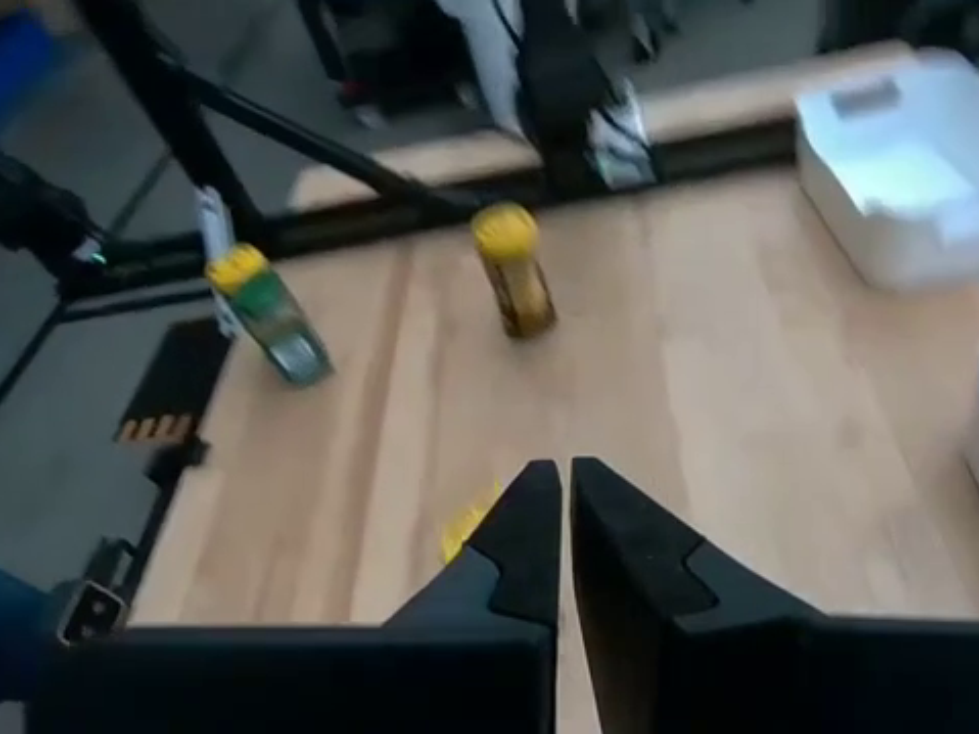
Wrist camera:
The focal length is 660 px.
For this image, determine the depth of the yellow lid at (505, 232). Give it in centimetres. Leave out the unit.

51.2

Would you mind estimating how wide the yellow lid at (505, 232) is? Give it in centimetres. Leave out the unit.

5.0

